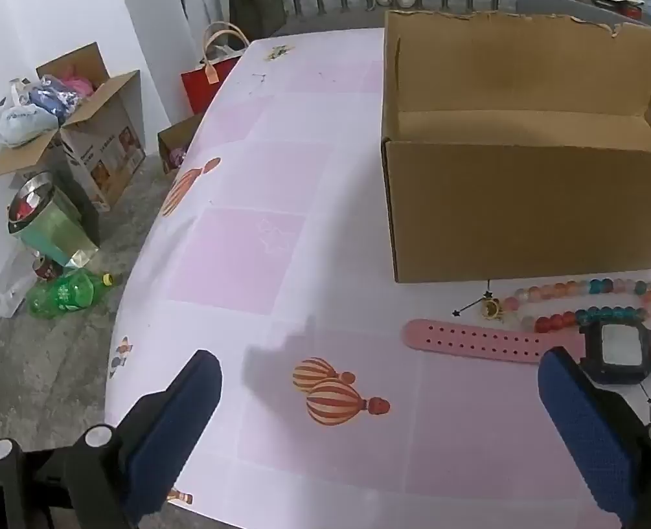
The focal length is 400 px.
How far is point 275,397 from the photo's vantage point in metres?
0.233

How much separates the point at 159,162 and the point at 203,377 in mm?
1396

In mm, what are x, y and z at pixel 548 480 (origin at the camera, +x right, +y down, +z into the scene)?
(115, 120, 167)

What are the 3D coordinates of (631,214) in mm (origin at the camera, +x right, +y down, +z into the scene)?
(179, -28, 182)

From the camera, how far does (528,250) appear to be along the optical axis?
223mm

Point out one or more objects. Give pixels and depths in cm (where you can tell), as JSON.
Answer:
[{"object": "open cardboard box", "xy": [560, 215], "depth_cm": 19.3}, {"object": "pink rubber watch", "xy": [565, 343]}]

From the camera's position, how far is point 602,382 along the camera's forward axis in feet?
0.600

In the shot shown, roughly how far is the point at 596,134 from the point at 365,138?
24.0 centimetres

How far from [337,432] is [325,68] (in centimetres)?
45.8

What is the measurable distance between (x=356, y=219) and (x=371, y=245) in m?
0.030

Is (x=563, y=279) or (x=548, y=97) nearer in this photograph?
(x=563, y=279)

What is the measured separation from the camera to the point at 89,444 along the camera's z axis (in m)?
0.067

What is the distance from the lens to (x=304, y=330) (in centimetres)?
25.7

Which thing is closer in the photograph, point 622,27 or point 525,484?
point 525,484

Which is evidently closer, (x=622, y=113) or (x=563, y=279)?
(x=563, y=279)

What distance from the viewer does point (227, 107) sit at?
47.7 centimetres

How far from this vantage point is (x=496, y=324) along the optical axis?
23.1 cm

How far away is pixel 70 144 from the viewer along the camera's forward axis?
3.216ft
